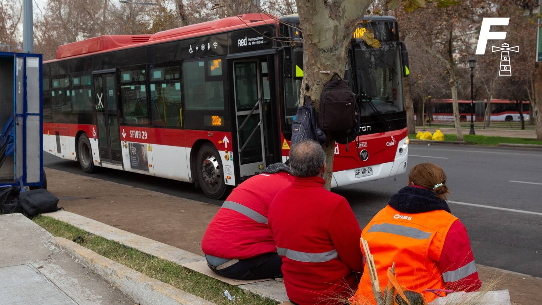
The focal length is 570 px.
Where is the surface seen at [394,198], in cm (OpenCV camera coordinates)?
(77, 28, 355)

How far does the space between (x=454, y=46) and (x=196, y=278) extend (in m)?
29.1

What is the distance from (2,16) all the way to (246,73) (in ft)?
116

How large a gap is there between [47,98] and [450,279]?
1674 cm

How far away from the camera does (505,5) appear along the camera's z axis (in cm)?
2391

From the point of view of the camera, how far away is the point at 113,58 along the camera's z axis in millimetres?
14062

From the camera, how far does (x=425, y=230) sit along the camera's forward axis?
3.29 metres

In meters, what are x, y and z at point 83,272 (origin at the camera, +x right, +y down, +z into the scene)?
(-1.96, 1.25, 5.97)

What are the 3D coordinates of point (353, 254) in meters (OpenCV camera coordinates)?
(0.56, 0.69, 3.87)

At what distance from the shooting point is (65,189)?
41.1 ft

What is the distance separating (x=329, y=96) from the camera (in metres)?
4.80

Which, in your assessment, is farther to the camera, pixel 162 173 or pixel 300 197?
pixel 162 173

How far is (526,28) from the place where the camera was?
29.8 meters

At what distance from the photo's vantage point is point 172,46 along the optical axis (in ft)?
39.3

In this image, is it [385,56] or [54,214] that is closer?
[54,214]

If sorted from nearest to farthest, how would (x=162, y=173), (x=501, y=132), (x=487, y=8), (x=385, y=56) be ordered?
(x=385, y=56) → (x=162, y=173) → (x=487, y=8) → (x=501, y=132)

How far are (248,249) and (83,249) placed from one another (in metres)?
2.59

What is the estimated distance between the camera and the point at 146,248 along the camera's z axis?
21.1ft

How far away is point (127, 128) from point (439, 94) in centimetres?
5298

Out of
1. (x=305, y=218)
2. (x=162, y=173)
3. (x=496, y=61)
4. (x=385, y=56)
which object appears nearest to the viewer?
(x=305, y=218)

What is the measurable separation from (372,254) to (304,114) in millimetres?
1935

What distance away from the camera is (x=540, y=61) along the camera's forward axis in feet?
77.6

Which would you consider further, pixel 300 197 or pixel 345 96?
pixel 345 96
